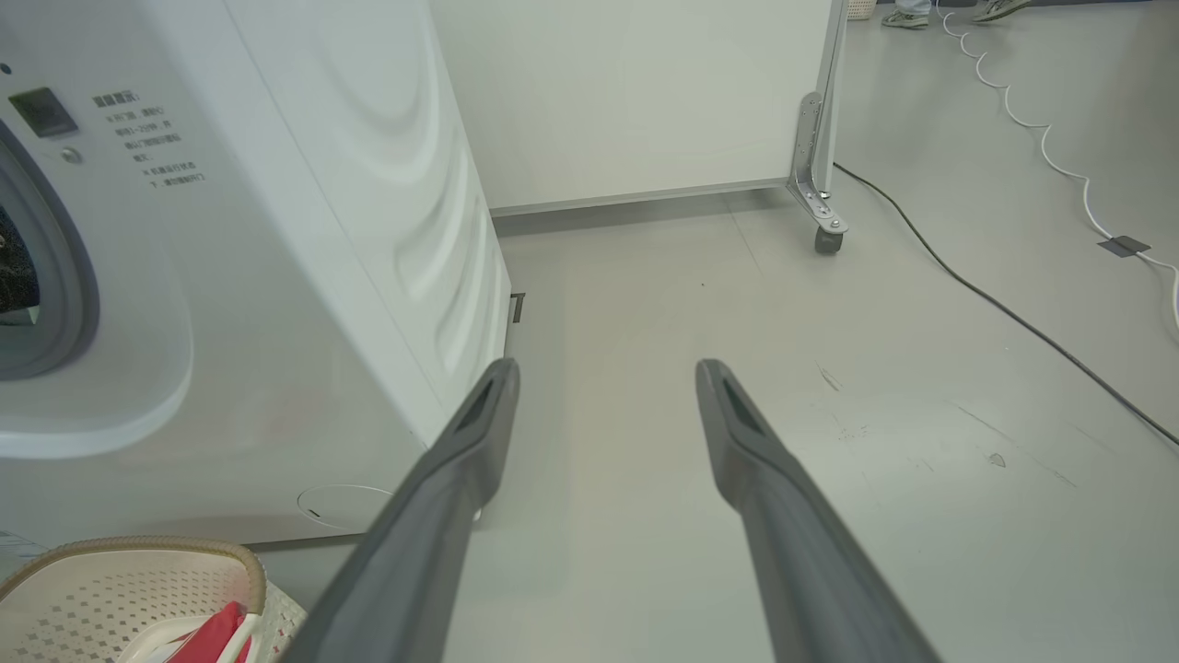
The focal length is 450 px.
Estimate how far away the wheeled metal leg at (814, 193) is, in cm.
79.9
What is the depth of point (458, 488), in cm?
7.0
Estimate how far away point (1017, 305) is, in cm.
65.4
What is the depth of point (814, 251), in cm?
79.7
